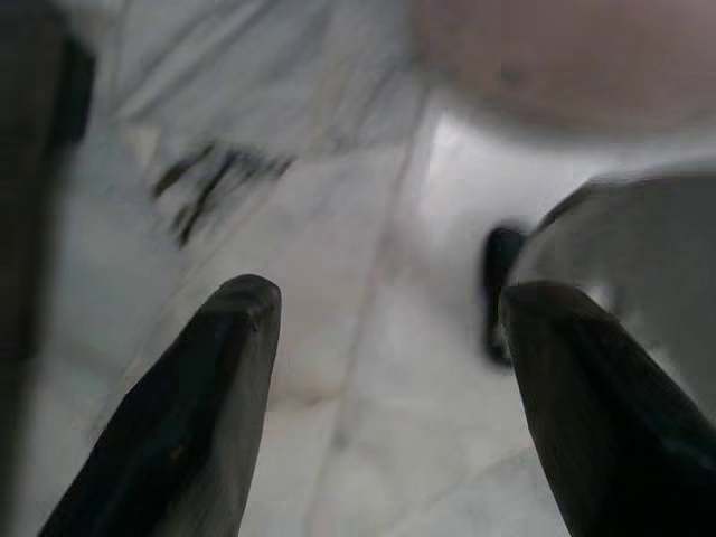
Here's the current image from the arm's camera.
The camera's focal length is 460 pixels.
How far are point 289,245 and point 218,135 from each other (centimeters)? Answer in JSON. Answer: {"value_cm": 18.3}
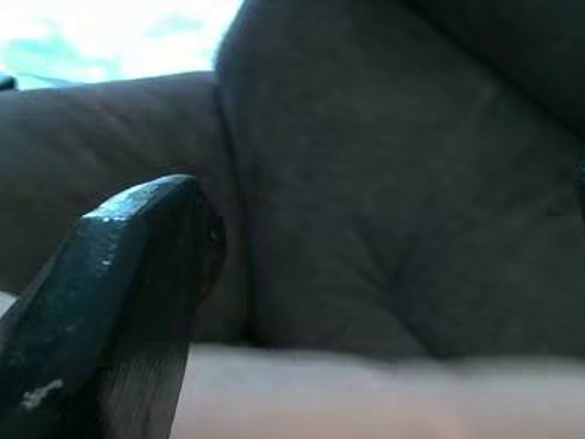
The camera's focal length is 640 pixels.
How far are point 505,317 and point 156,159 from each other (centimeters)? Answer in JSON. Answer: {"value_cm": 31.9}
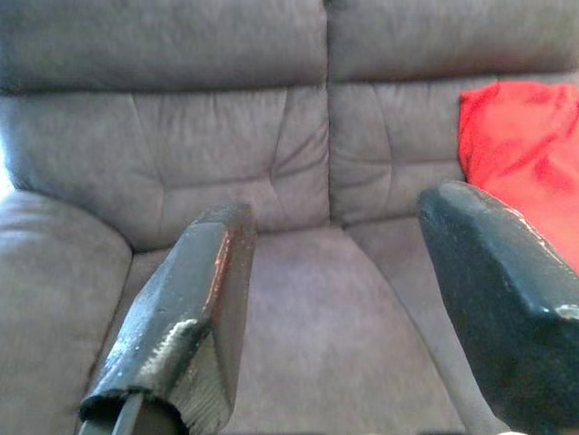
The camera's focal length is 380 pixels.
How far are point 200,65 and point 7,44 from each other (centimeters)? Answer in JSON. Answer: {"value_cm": 33.4}
